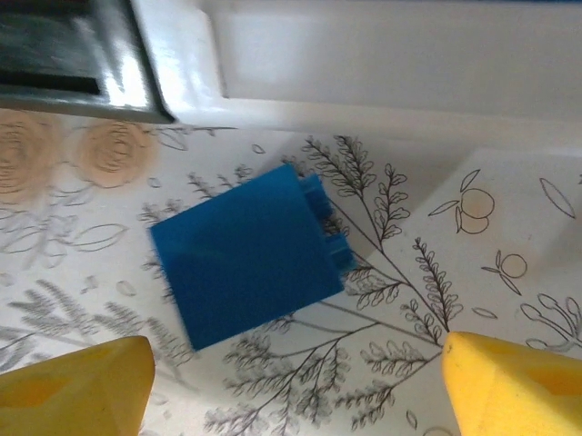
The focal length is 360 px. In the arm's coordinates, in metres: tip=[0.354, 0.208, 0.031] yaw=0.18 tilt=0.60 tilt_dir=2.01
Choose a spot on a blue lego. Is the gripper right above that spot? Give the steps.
Blue lego: pixel (247, 256)
Where the gripper would land: (306, 341)
Offset right in the picture ~ -0.008 m
Offset up in the picture ~ 0.025 m
Picture right, in the arm's axes = (cos(yaw), sin(yaw)) = (cos(0.18), sin(0.18)) = (0.984, 0.179)
Picture up, in the arm's axes = (-sin(yaw), cos(yaw)) = (-0.179, 0.984)
Move = offset right * picture right + offset up * picture up = -0.008 * (0.984, 0.179) + 0.025 * (-0.179, 0.984) = (-0.012, 0.023) m
New position = tip + move = (0.354, 0.208) + (-0.012, 0.023) = (0.342, 0.231) m
Distance to move = sqrt((-0.012)**2 + 0.023**2) = 0.026 m
Lined up (within 0.02 m)? 0.026 >= 0.02, so no
